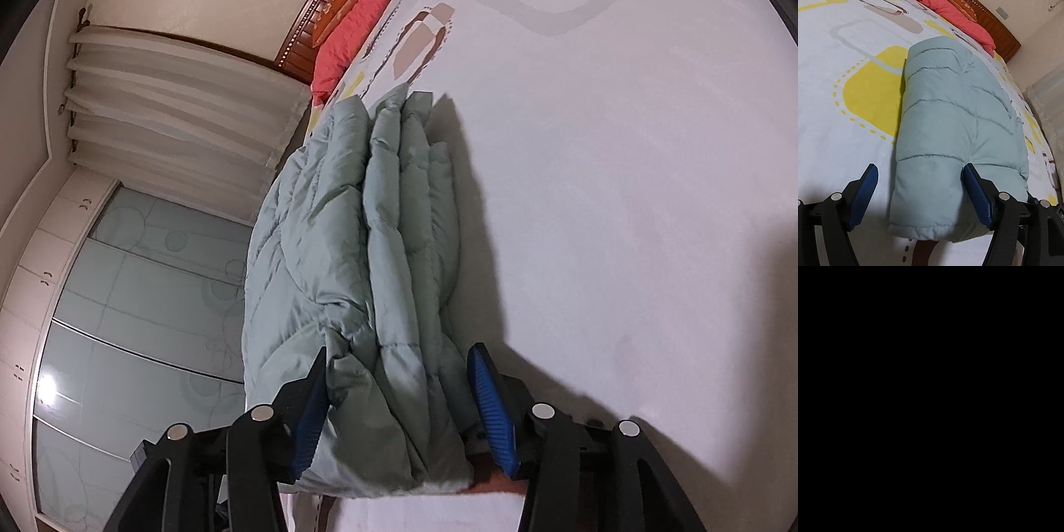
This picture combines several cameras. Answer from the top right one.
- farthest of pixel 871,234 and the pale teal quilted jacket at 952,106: The pale teal quilted jacket at 952,106.
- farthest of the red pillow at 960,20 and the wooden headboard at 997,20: The wooden headboard.
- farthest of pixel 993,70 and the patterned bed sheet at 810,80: Pixel 993,70.
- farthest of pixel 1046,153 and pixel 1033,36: Pixel 1033,36.
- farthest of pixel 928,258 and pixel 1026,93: Pixel 1026,93.
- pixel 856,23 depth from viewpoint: 22.4 centimeters.
